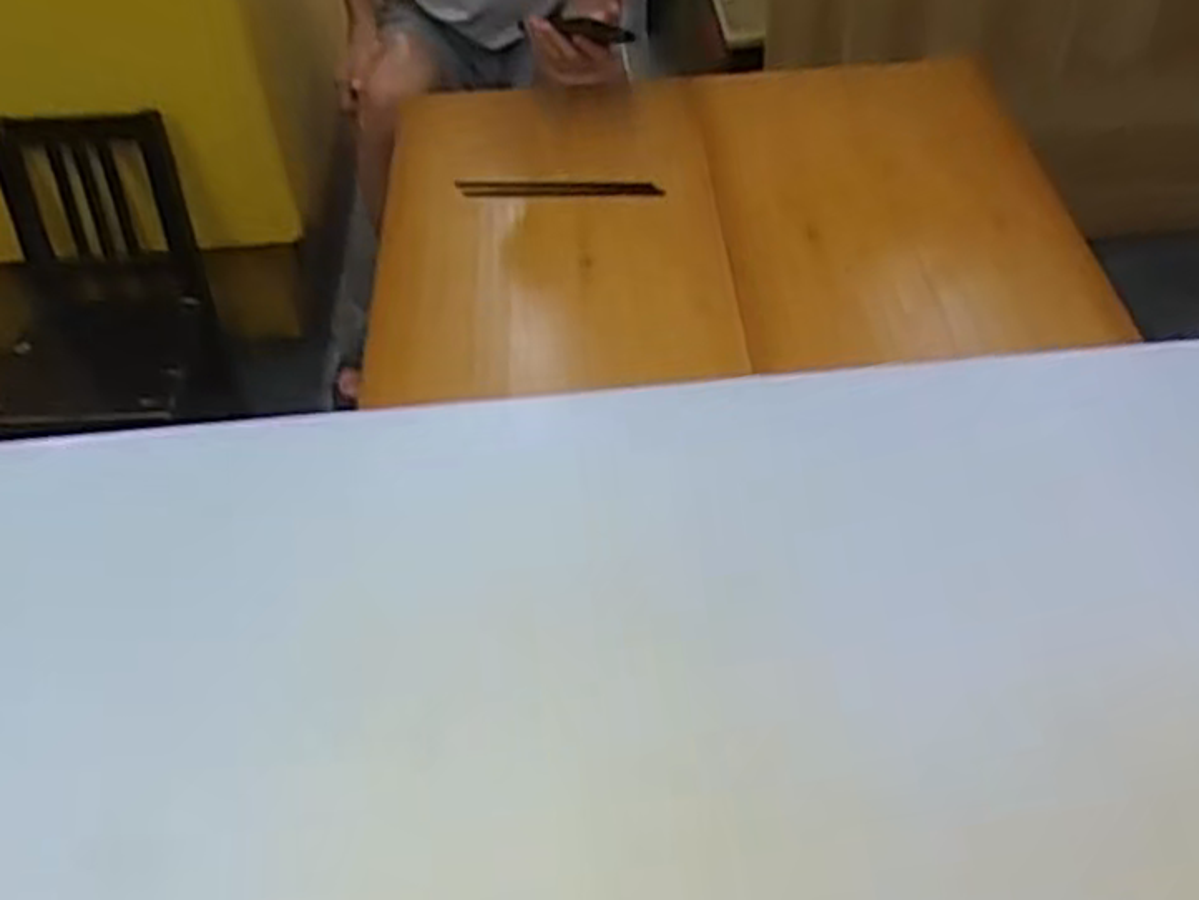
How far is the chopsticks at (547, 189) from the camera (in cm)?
136.3
